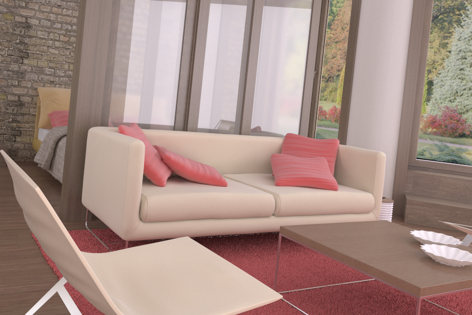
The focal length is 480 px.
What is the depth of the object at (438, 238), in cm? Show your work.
Edges: (412, 236), (458, 239)
True size: about 24.3 cm
Size in pixels = sqrt((458 - 412)^2 + (239 - 236)^2) = 46 px
Distance = focal length * true size / size in pixels = 480 * 24.3 / 46 = 253.6 cm
